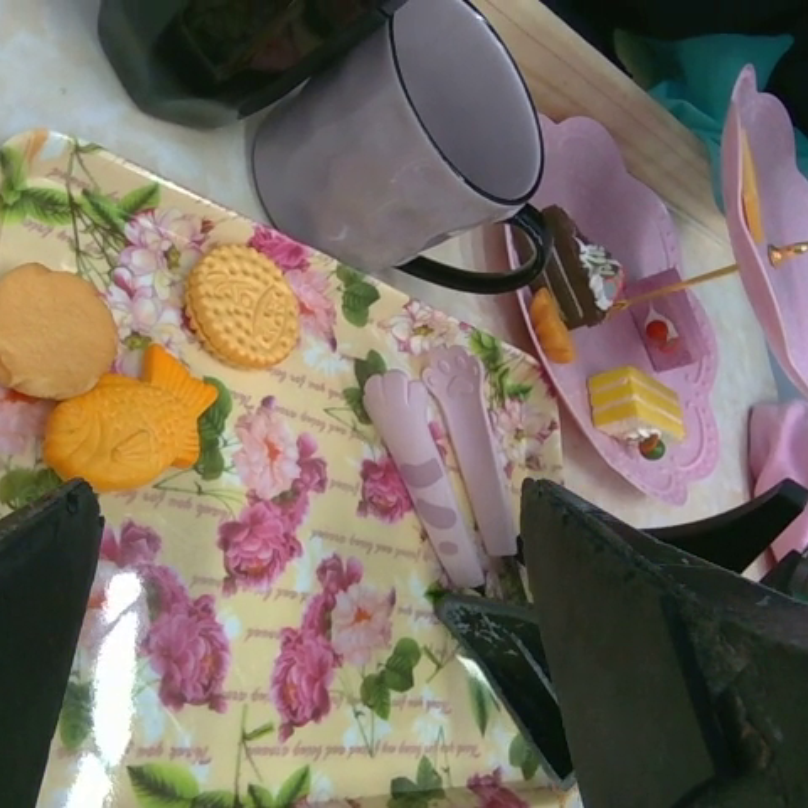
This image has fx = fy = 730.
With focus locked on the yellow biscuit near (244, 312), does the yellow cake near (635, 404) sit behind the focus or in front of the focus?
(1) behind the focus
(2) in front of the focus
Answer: (1) behind the focus
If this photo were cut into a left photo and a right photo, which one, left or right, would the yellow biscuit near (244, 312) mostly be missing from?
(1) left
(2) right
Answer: (2) right
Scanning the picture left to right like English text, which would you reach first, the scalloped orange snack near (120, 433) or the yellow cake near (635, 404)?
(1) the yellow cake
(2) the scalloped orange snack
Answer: (2) the scalloped orange snack
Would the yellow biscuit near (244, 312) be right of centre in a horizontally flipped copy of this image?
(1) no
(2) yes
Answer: (2) yes
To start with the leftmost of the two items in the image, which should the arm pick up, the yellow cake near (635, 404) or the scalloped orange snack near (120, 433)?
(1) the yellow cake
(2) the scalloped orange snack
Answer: (2) the scalloped orange snack
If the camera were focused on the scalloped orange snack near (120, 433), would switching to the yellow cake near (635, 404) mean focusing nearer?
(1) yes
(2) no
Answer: (2) no
